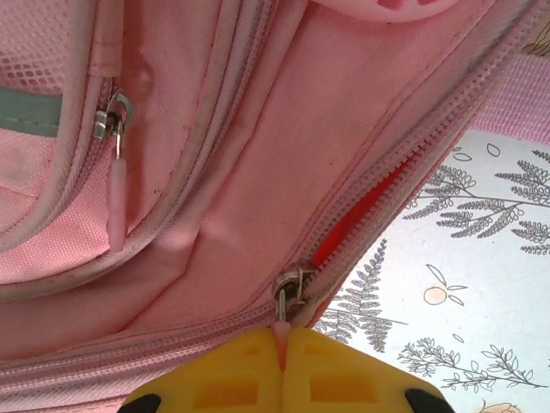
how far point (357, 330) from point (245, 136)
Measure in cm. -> They're about 9.4 cm apart.
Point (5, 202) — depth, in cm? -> Close to 10.3 cm.
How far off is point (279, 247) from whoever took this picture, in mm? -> That's 126 mm.
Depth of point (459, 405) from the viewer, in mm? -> Estimated at 164 mm.
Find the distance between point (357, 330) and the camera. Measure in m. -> Around 0.159 m.
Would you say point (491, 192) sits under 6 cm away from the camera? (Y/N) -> N
